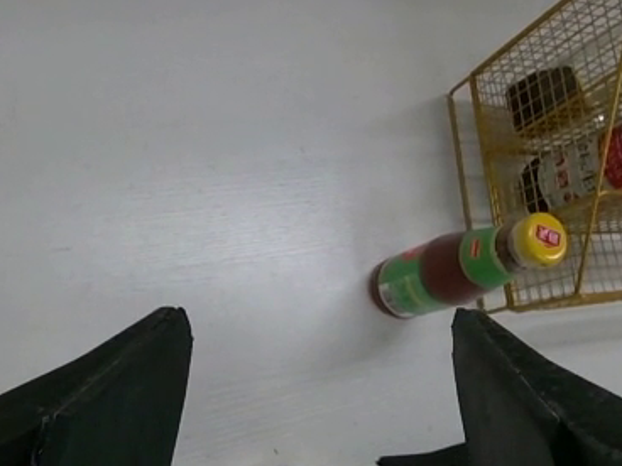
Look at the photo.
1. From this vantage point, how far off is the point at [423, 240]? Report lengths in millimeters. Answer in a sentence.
Looking through the camera, the point at [423, 240] is about 579 millimeters away.
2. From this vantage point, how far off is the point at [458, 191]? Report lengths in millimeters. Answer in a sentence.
Looking through the camera, the point at [458, 191] is about 606 millimeters away.
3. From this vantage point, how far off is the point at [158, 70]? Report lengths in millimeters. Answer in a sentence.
Looking through the camera, the point at [158, 70] is about 528 millimeters away.
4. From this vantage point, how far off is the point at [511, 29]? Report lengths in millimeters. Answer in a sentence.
Looking through the camera, the point at [511, 29] is about 681 millimeters away.
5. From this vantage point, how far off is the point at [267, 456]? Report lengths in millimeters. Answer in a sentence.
Looking through the camera, the point at [267, 456] is about 486 millimeters away.
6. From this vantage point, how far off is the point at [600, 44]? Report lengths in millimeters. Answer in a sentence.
Looking through the camera, the point at [600, 44] is about 499 millimeters away.
